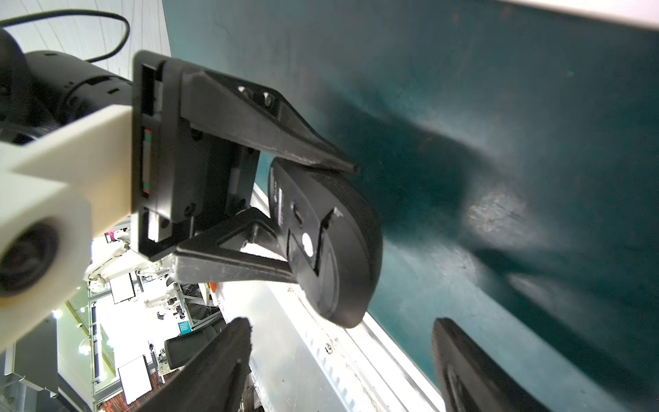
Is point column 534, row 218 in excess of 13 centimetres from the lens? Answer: No.
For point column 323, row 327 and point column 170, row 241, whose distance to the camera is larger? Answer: point column 323, row 327
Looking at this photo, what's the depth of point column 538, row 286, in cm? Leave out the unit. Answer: 9.3
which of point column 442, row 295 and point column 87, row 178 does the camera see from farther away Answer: point column 442, row 295
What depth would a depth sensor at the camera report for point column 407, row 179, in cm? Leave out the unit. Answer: 12.6
